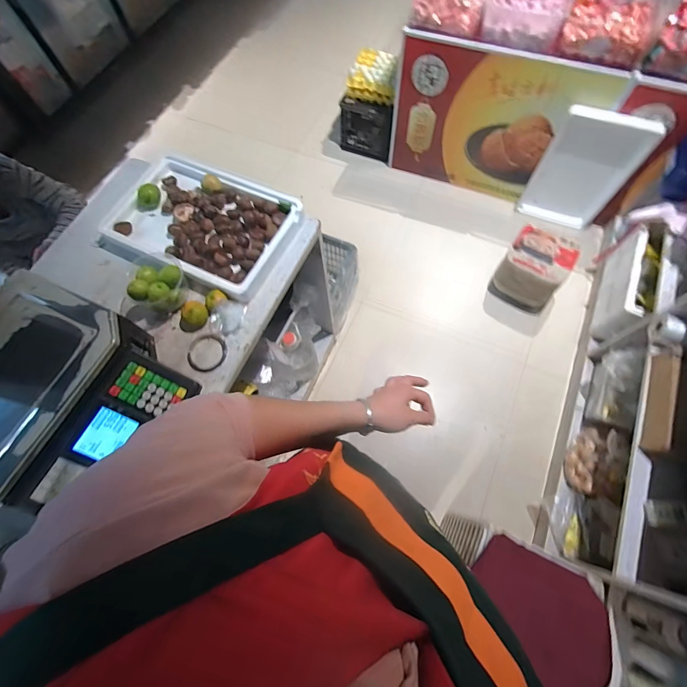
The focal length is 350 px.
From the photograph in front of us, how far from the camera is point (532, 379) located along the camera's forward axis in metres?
1.534

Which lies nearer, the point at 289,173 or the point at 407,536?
the point at 407,536

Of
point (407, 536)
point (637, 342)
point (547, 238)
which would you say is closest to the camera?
point (407, 536)

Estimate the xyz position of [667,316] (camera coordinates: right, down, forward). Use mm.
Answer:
(995, -83, 1082)

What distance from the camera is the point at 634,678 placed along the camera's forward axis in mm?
799

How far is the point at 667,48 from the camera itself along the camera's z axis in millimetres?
1182

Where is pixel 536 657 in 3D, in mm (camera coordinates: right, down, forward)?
(408, 665, 745)

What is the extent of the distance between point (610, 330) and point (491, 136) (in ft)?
3.330

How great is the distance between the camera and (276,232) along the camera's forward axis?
0.862 meters

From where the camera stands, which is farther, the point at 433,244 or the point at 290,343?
the point at 433,244

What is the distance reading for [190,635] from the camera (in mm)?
163

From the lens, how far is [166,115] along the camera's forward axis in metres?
2.133

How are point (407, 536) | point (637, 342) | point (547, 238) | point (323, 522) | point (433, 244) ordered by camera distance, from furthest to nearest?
point (433, 244) > point (547, 238) > point (637, 342) > point (407, 536) > point (323, 522)

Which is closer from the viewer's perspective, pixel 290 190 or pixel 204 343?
pixel 204 343

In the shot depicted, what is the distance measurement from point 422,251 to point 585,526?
1.319 metres

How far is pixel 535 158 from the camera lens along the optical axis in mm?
1627

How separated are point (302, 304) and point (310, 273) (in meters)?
0.111

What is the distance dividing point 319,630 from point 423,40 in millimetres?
1856

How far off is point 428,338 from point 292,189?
1.170m

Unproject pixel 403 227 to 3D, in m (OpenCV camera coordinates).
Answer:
(0.314, -0.609, 1.840)

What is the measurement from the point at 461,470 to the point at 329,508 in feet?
4.295

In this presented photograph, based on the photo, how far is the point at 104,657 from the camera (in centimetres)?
14.7

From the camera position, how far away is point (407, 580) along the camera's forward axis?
0.263m
